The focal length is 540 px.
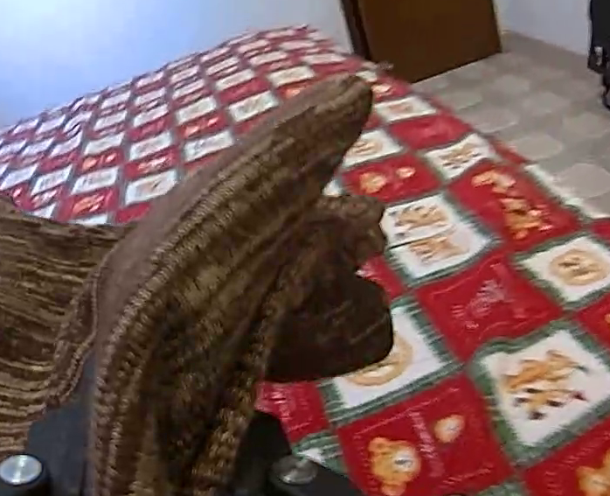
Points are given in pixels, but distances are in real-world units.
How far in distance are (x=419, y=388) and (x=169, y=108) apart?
83.8 centimetres

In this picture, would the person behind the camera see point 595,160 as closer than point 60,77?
Yes

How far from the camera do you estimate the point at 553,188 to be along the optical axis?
0.503 meters

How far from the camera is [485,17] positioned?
2.523 metres

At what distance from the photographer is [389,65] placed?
248.7 cm

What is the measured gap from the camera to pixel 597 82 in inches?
81.60

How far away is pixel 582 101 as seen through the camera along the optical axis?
1.989 meters

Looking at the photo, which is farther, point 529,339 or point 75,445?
point 529,339

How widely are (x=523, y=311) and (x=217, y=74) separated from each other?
0.955 meters

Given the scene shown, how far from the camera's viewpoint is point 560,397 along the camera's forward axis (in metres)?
0.286

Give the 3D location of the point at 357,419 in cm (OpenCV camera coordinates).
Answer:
(3.8, 11.0, 33.9)

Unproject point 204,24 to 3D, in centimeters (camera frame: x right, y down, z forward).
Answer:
(-40.3, -98.6, 221.1)

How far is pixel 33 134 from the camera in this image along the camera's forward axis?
121.9cm

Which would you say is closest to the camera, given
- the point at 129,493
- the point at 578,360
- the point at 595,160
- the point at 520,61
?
the point at 129,493

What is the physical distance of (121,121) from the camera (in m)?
1.090

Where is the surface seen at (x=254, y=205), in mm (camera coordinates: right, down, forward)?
(-9, -8, 98)

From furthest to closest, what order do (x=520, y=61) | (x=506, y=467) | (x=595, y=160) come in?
(x=520, y=61), (x=595, y=160), (x=506, y=467)

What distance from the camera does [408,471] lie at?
0.958ft

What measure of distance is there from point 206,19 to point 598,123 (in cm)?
170.2

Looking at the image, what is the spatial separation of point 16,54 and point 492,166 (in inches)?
85.37

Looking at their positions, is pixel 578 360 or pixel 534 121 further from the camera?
pixel 534 121

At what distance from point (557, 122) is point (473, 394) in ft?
6.262
